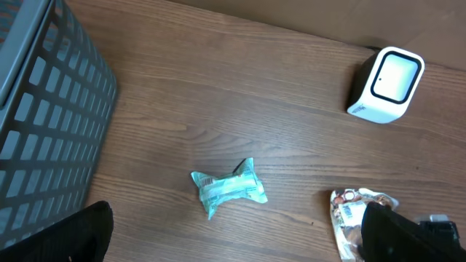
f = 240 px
fingers to the label at pixel (352, 209) forward along the tool axis:
24 centimeters
fingertip-nearest of the packet at pixel (238, 185), the white rounded barcode scanner:
the packet
the label at pixel (352, 209) side relative to gripper (left/right):
right
